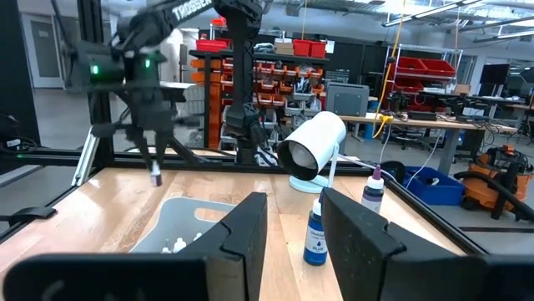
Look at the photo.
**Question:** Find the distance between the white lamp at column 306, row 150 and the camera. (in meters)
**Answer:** 0.57 m

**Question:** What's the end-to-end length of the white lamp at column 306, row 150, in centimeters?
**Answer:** 18 cm

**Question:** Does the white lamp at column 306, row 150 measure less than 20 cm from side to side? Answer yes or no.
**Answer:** Yes

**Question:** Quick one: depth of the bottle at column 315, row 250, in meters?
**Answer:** 0.37 m

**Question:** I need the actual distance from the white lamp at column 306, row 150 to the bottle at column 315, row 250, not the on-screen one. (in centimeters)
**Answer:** 24 cm

